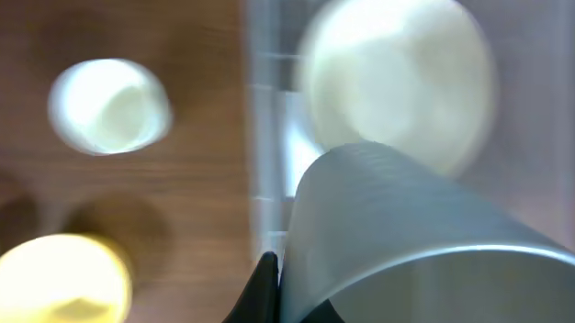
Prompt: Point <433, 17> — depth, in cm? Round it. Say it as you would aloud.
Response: Thirty-one centimetres

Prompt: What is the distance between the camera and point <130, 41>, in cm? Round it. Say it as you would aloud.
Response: Thirty-two centimetres

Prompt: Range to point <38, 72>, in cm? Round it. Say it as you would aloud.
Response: Thirty-one centimetres

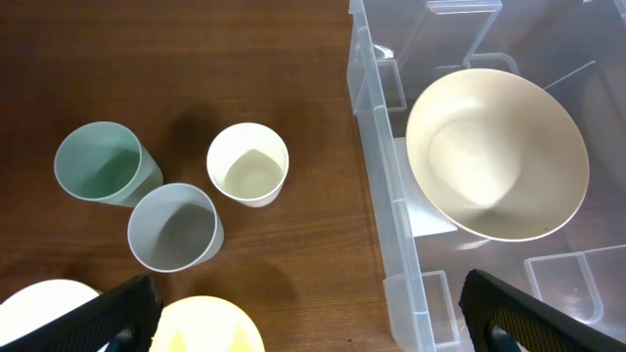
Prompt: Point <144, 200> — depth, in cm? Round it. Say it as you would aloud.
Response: Twenty-eight centimetres

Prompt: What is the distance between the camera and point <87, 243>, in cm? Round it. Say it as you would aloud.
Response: Thirty-five centimetres

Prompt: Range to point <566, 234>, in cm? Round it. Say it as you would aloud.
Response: Thirty-nine centimetres

